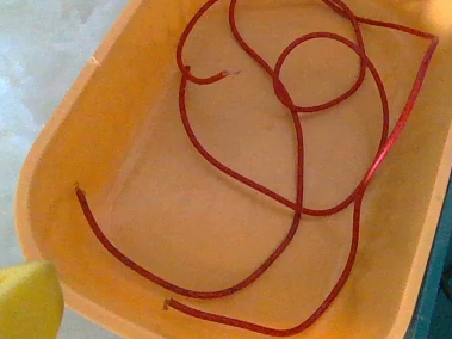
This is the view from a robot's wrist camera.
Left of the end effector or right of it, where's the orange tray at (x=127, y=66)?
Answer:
Left
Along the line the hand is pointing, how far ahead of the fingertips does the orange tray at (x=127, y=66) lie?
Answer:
14.5 centimetres
